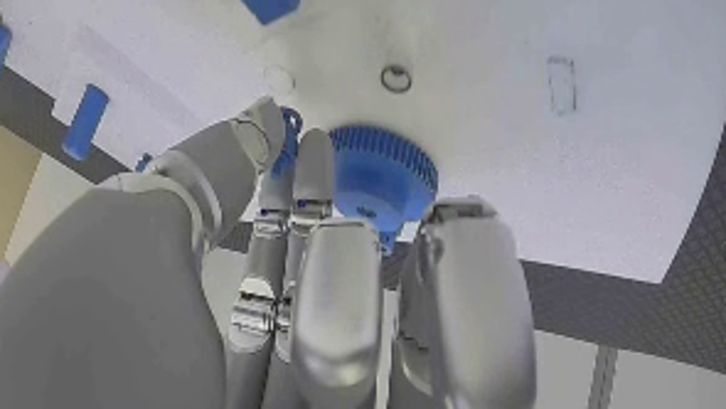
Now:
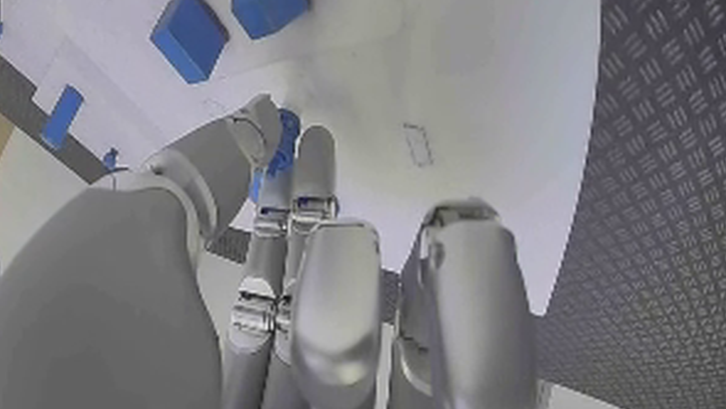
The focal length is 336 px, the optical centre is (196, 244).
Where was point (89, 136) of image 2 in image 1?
[118, 143]
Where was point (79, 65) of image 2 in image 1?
[100, 56]
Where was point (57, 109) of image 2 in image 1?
[78, 117]
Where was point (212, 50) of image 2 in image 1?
out of view
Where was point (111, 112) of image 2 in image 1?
[144, 107]
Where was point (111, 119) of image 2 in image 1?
[144, 117]
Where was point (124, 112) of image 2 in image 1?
[160, 106]
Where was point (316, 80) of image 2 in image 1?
[435, 12]
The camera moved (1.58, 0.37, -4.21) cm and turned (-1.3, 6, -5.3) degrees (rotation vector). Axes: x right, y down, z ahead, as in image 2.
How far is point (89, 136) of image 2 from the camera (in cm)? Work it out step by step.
Match in image 1: (118, 143)
Lens distortion: too large to triangulate
Estimated depth ≈ 29.5 cm
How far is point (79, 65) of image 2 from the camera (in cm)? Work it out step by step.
Match in image 1: (100, 56)
Lens distortion: too large to triangulate
Estimated depth ≈ 19.6 cm
